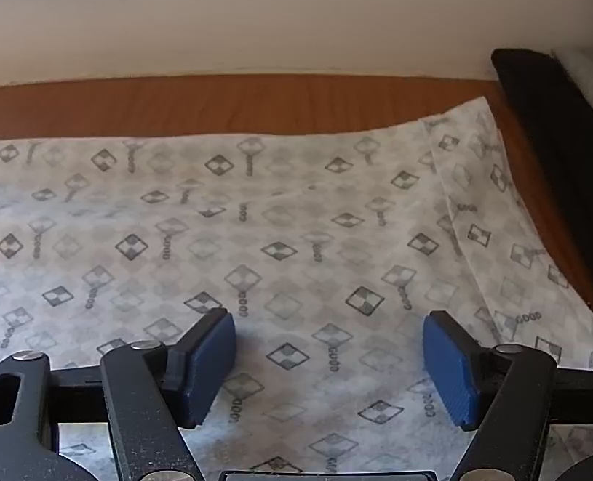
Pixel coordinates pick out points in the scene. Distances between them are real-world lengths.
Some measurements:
need distance the spot at x=250, y=454 to the spot at x=571, y=56
around 28.1 centimetres
How much distance lies between the spot at x=538, y=418 and the spot at x=249, y=153, point to point?
around 17.7 centimetres
camera to the spot at x=250, y=454 distance pls
around 13.3 centimetres
Tell me the distance between the spot at x=468, y=306 and the spot at x=416, y=18.
around 20.7 centimetres
Say which is nearer to the lens: the spot at x=538, y=418 or the spot at x=468, y=306.
the spot at x=538, y=418
Work out how far the spot at x=249, y=153 is from the camera's viewpoint.
around 22.8 centimetres
